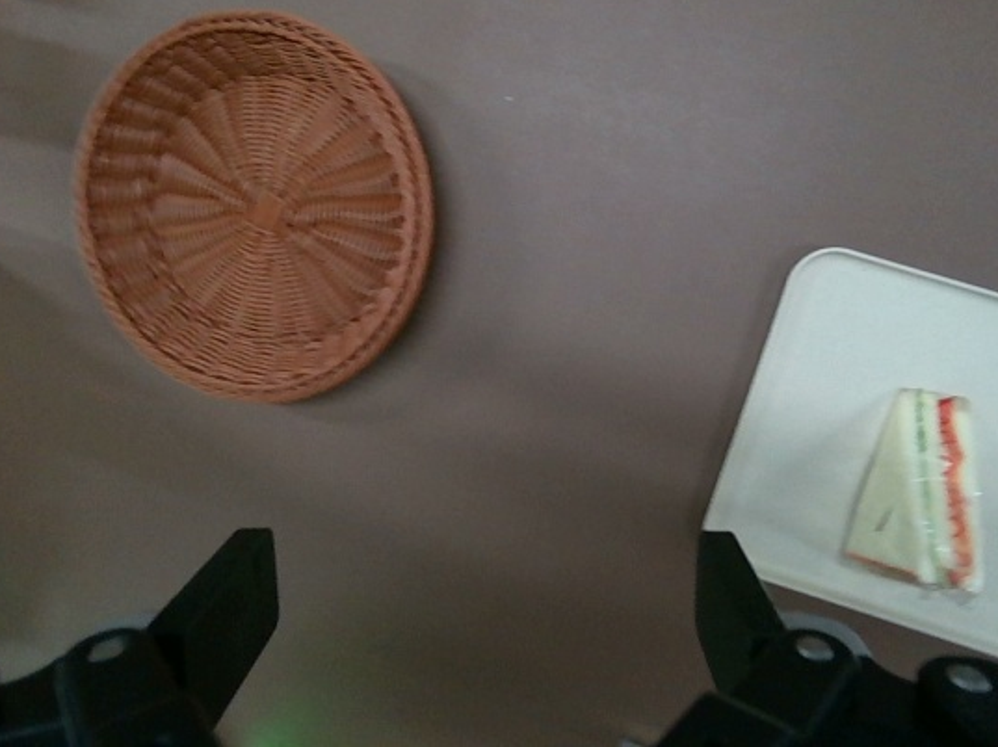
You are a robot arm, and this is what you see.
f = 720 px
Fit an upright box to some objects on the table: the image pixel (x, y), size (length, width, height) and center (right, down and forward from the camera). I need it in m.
brown wicker basket: [255, 197]; [0.283, 0.282, 0.060]; [-0.185, -0.126, 0.571] m

